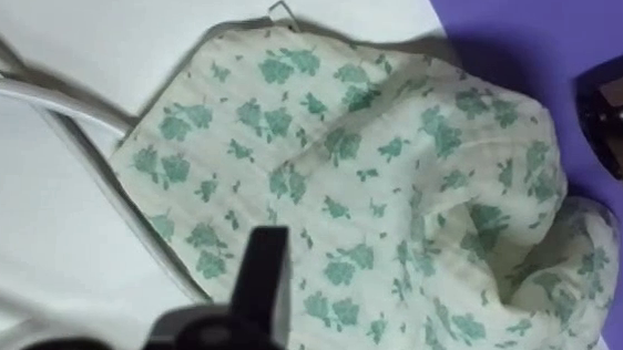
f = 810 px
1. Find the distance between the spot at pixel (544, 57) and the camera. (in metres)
0.38 metres
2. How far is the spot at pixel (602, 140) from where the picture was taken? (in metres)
0.36 metres
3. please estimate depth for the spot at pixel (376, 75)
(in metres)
0.37 metres
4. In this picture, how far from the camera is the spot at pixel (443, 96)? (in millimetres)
333 millimetres
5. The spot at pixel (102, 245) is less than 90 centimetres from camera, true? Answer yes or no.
Yes
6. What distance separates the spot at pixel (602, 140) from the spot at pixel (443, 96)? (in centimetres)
9 centimetres
